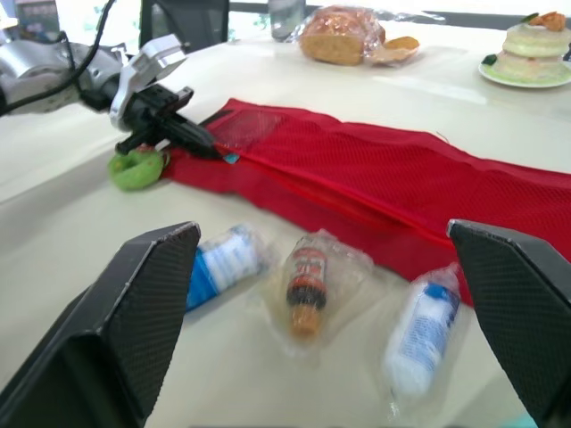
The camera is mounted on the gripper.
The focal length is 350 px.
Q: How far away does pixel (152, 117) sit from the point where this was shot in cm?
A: 36.4 cm
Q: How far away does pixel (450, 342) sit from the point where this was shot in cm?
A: 20.3 cm
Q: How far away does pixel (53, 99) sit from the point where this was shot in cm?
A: 34.8 cm
